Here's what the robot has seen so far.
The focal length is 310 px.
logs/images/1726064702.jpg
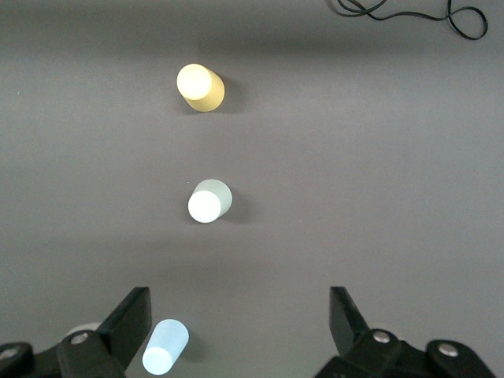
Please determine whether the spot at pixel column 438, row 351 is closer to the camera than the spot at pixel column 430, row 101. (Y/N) Y
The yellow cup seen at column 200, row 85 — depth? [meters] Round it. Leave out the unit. 0.49
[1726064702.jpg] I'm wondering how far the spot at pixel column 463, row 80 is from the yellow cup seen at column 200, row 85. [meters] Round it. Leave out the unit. 0.48
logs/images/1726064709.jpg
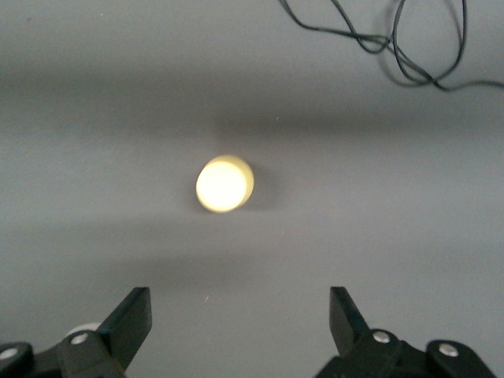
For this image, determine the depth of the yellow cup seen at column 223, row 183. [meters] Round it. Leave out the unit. 0.35
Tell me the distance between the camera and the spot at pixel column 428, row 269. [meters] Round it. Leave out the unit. 0.46
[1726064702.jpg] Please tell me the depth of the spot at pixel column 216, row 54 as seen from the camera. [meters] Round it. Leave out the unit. 0.56
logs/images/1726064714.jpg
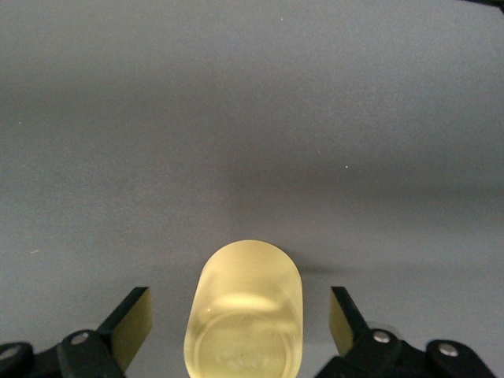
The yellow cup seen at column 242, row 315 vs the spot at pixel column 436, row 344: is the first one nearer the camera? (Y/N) N
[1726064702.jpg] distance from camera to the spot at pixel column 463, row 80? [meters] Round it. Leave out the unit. 0.55
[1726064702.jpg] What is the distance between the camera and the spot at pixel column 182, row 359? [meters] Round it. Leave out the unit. 0.66
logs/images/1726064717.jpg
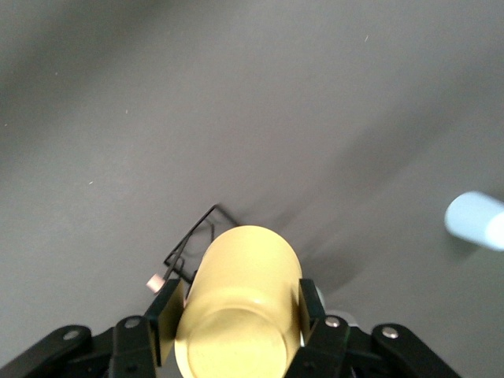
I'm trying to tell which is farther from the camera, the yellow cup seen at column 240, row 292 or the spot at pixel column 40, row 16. spot at pixel column 40, row 16
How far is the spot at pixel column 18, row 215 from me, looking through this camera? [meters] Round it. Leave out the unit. 0.49
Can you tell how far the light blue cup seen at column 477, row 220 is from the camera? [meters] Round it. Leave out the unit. 0.44
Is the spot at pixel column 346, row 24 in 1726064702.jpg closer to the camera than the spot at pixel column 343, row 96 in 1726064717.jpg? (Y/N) N
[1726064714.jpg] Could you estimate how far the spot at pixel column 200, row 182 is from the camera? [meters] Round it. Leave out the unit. 0.23
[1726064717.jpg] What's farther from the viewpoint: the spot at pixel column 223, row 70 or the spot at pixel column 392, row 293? spot at pixel column 392, row 293
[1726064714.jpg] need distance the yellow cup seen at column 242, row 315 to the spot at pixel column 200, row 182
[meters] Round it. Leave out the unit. 0.11
